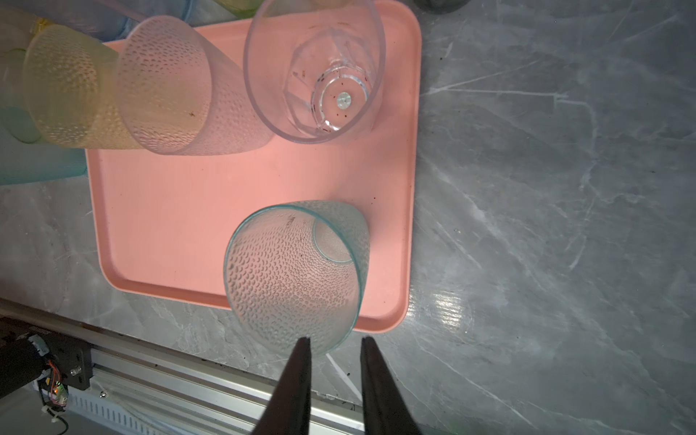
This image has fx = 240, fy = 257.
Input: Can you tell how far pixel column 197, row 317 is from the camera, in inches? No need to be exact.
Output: Approx. 12 in.
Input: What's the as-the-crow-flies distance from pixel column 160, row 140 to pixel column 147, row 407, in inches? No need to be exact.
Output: Approx. 15 in.
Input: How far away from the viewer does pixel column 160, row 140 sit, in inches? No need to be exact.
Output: Approx. 6 in.
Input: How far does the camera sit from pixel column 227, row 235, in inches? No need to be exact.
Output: Approx. 11 in.
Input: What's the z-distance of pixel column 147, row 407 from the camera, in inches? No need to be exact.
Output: Approx. 14 in.
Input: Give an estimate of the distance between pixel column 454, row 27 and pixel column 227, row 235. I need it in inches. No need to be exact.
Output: Approx. 11 in.
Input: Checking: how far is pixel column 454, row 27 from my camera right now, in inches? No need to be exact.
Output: Approx. 8 in.
